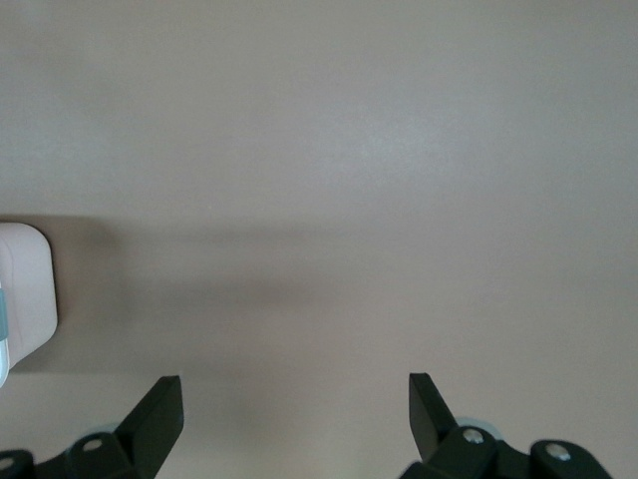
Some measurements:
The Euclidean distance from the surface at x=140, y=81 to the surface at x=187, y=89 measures 7.1cm.
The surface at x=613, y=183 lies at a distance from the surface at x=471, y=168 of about 21.5cm.
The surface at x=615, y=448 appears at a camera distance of 63.4cm.
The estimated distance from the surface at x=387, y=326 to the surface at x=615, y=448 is 43.6cm.
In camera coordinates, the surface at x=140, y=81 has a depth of 55.7cm.
